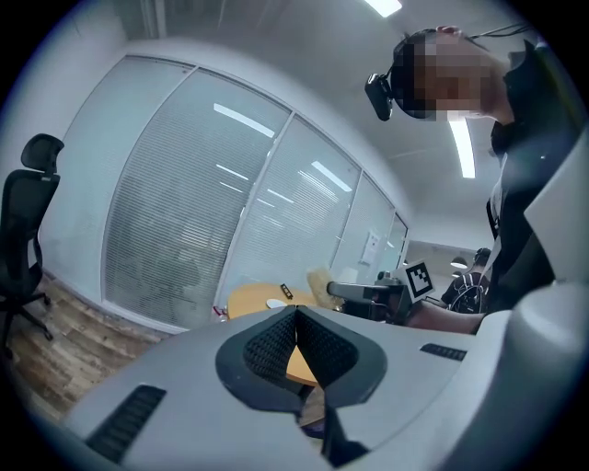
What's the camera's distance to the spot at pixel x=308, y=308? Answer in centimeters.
The depth is 10.4cm.

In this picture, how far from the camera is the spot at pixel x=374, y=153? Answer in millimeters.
1727mm from the camera.

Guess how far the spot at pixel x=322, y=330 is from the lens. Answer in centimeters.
7.8cm, roughly.

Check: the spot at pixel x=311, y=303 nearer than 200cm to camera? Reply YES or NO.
YES

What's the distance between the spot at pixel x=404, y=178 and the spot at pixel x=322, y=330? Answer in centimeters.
It's about 306.2cm.

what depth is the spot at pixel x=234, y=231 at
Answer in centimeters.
The spot at pixel x=234, y=231 sits about 108.2cm away.

